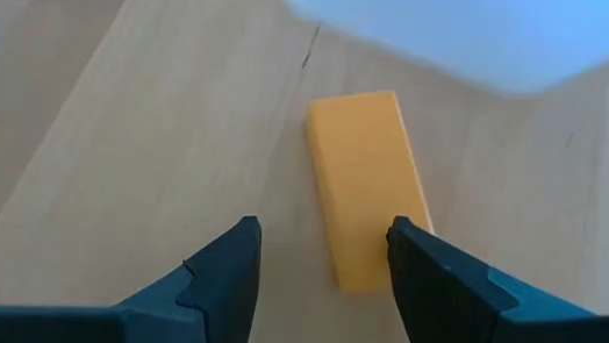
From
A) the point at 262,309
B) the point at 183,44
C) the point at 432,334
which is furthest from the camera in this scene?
the point at 183,44

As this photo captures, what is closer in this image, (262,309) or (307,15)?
(262,309)

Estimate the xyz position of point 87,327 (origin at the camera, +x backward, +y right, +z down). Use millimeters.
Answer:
(-34, -20, 15)

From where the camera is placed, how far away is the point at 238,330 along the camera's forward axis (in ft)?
0.26

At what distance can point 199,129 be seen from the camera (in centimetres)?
13.7

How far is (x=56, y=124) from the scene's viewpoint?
131mm

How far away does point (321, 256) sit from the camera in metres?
0.13

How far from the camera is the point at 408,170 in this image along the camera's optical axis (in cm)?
12.5

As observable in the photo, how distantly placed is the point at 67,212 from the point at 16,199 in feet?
0.06

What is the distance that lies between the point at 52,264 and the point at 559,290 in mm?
171

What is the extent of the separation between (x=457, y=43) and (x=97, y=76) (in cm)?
13.3

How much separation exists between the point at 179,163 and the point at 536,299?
11.0cm

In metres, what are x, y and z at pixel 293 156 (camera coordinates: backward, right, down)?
(-0.137, -0.004, -0.005)

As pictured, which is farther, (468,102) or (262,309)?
(468,102)

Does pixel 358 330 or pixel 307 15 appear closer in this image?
pixel 358 330

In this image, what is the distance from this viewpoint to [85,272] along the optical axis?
11.7cm

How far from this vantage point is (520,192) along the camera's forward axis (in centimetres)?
14.3

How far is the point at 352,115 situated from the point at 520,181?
70 mm

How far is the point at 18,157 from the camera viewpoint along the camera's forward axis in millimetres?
126

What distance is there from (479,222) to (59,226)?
145mm

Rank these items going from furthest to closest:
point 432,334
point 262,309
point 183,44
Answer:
point 183,44
point 262,309
point 432,334

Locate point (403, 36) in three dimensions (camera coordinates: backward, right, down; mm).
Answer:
(-142, 37, -50)

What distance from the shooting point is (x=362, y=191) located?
12.3 centimetres
